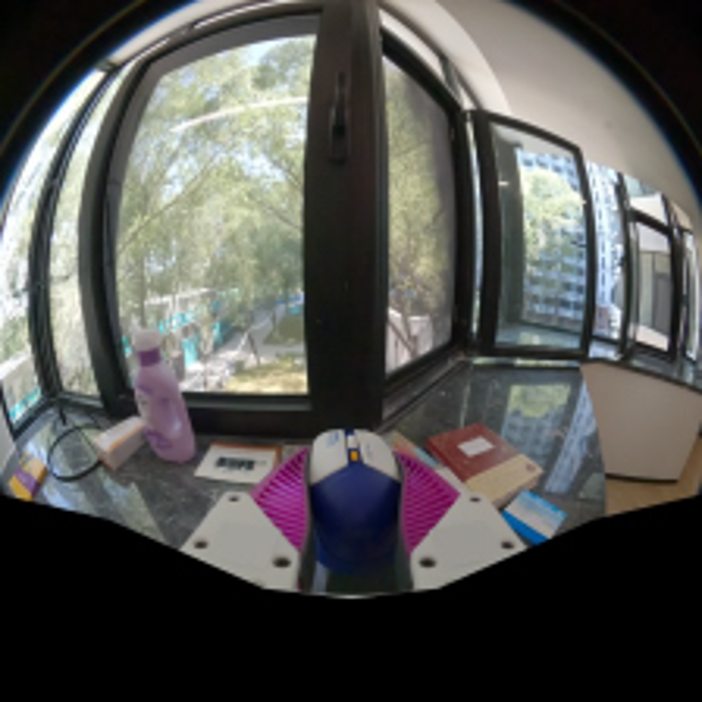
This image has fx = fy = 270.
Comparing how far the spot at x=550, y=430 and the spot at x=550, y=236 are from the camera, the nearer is the spot at x=550, y=430.
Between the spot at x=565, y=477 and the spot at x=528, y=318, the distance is 84.3 cm.
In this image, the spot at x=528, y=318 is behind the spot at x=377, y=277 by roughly 52.9 cm.
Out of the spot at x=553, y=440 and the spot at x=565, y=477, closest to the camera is the spot at x=565, y=477.
